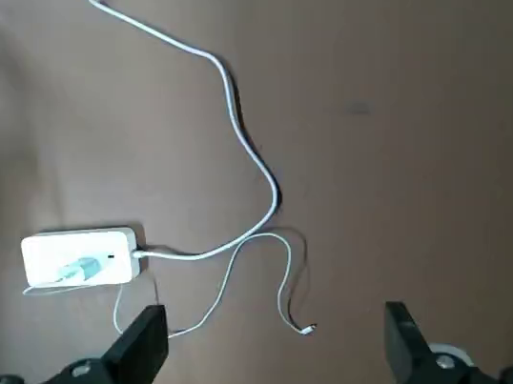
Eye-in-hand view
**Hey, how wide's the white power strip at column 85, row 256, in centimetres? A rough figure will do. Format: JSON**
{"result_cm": 9}

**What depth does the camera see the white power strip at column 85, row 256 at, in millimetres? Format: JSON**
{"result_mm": 598}

